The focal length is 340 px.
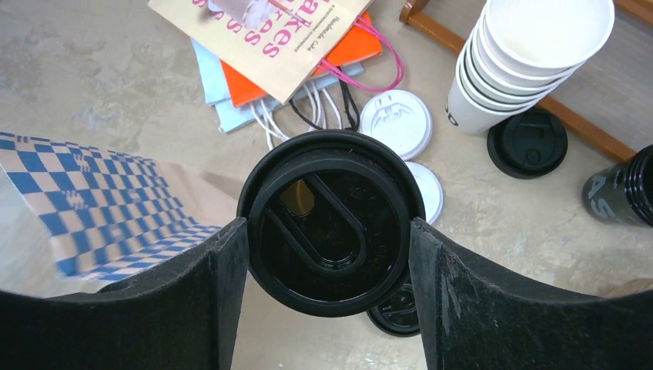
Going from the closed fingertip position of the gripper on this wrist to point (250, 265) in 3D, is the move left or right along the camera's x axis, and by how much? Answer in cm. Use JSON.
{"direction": "left", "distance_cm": 3.6}

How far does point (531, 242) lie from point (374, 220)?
0.338 m

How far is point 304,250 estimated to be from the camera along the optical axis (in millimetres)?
156

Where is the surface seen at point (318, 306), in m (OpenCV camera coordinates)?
(-0.007, 0.054, 0.157)

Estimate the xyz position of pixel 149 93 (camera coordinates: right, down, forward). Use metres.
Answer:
(-0.267, -0.141, 0.485)

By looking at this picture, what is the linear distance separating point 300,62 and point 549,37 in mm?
279

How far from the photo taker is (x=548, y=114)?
39.6cm

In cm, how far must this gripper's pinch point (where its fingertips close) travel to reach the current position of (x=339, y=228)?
1.2

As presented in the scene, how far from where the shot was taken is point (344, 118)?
450 millimetres

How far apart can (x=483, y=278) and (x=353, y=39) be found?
0.418 m

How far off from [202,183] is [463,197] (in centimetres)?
34.5

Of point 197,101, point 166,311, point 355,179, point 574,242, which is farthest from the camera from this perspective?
point 197,101

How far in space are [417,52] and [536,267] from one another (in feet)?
1.025

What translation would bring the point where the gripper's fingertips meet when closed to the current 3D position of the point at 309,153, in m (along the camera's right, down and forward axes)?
(-0.009, -0.032, 0.000)

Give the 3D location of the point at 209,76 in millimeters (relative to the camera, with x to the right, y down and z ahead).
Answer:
(-173, -159, 466)

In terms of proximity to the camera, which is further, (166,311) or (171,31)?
(171,31)

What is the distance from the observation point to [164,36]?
49.5 cm

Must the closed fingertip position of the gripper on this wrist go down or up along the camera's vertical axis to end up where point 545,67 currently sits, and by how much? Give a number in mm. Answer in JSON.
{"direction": "up", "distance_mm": 104}

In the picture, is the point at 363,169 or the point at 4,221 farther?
the point at 4,221

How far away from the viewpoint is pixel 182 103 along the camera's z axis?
477mm

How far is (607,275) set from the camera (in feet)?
1.283

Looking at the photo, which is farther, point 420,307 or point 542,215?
point 542,215

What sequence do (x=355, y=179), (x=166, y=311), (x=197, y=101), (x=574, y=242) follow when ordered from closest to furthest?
(x=166, y=311), (x=355, y=179), (x=574, y=242), (x=197, y=101)

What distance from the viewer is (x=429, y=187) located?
404mm

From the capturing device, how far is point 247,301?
43.0 centimetres

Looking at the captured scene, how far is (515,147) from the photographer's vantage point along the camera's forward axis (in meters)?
0.397
